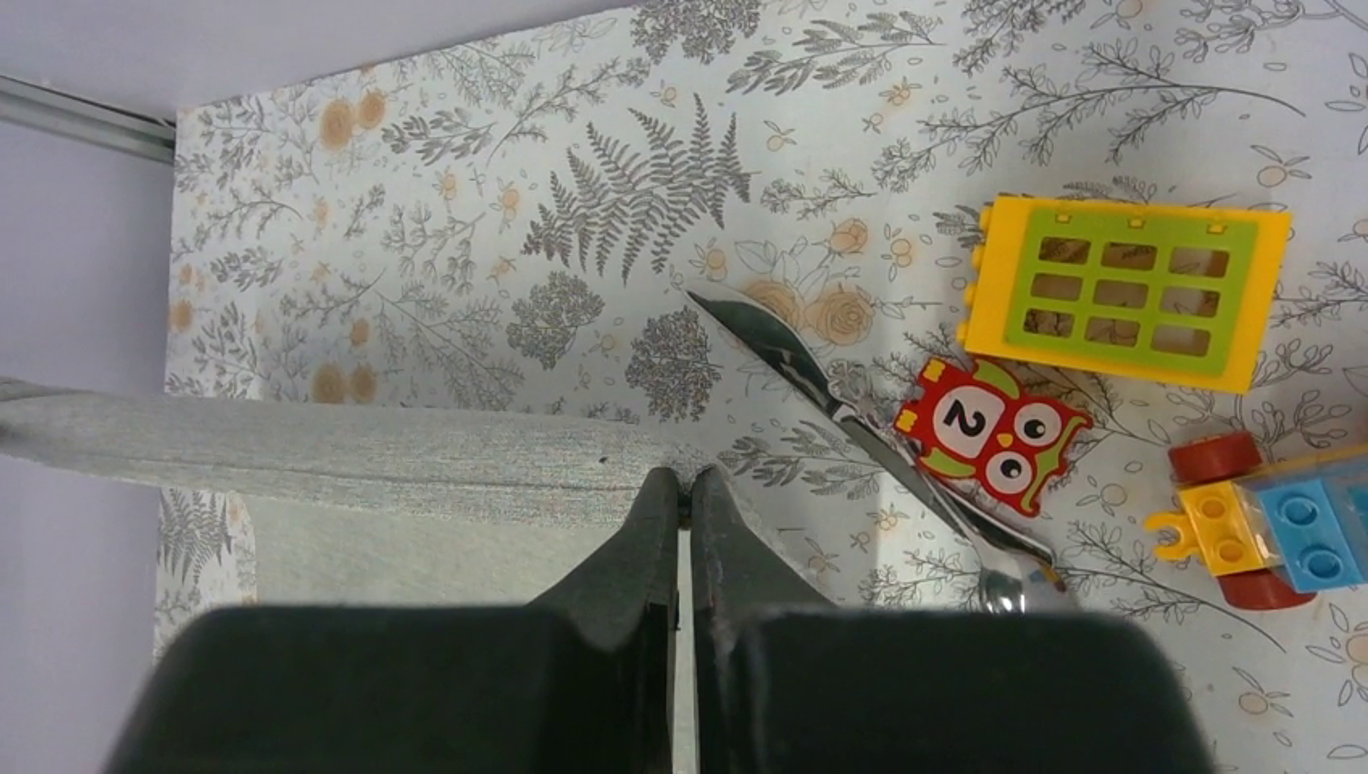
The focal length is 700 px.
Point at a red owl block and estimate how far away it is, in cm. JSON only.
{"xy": [989, 434], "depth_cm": 29.3}
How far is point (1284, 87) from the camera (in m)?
0.261
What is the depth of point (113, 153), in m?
0.646
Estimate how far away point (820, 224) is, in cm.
34.7
